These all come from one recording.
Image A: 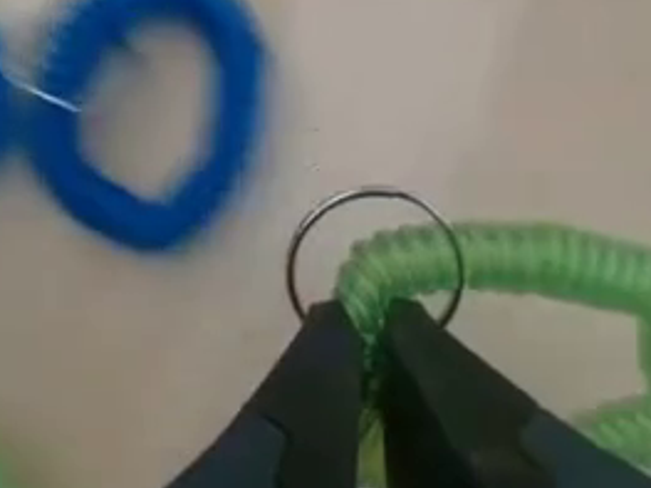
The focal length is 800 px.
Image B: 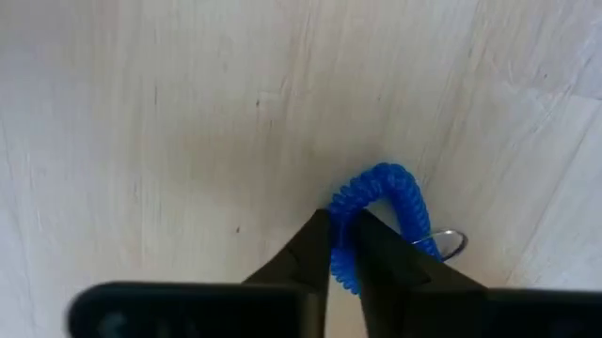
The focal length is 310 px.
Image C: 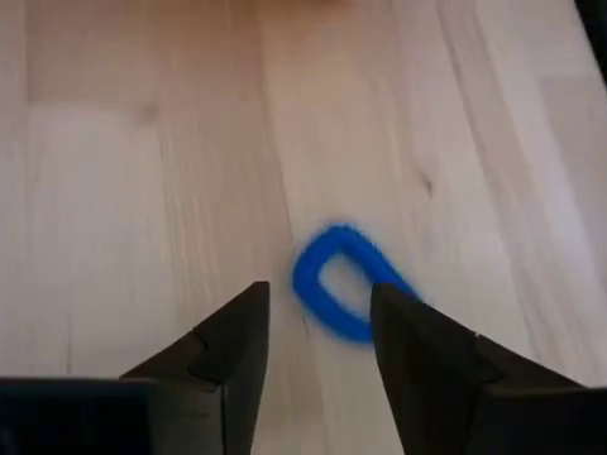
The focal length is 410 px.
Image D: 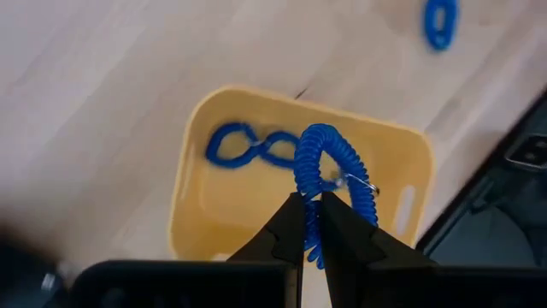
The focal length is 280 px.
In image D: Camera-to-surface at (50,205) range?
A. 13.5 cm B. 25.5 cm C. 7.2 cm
B.
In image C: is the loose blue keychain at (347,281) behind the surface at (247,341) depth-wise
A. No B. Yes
B.
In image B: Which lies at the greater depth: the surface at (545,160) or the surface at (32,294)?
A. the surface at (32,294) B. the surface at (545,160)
A.
